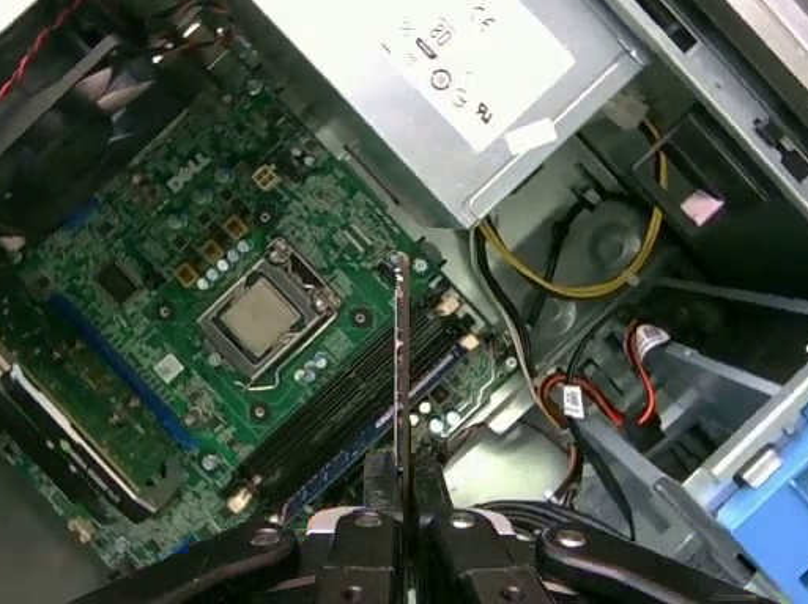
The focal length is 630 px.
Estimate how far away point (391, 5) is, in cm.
19.6
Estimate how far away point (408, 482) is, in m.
0.141
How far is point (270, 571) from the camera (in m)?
0.101
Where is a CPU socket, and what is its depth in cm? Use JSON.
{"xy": [279, 305], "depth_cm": 33.3}
